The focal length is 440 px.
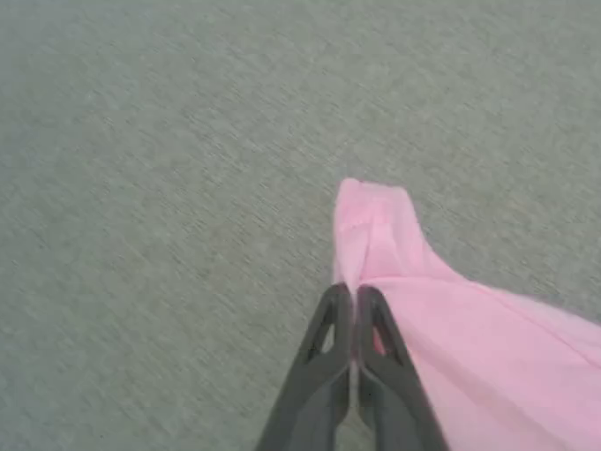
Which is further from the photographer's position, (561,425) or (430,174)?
(430,174)

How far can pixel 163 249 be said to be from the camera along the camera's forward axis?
0.573ft

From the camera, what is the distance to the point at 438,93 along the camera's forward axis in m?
0.186

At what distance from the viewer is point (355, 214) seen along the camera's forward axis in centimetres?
16.4

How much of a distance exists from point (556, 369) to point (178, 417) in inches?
4.97

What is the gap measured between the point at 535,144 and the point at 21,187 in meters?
0.218

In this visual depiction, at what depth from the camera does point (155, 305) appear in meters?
0.166

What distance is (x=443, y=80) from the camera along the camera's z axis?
0.190 meters

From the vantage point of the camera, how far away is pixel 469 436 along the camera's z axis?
12.7 cm

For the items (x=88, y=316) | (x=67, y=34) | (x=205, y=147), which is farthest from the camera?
(x=67, y=34)

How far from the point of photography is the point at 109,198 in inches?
7.44

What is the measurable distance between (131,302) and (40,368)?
4.2 cm

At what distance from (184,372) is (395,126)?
0.413ft

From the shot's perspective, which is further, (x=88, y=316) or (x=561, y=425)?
(x=88, y=316)

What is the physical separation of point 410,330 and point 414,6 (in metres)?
0.158

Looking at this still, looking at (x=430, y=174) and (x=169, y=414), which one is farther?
(x=430, y=174)

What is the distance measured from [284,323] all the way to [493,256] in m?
0.079

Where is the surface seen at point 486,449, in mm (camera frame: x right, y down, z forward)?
(57, 69, 126)

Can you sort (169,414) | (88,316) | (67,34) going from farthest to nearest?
(67,34), (88,316), (169,414)

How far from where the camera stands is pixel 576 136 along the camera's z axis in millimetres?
169

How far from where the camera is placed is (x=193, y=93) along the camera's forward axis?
0.206 metres

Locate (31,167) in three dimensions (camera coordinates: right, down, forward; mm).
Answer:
(-119, -26, 204)

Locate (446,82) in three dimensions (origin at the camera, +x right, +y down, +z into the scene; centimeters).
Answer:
(6.4, -6.2, 18.9)
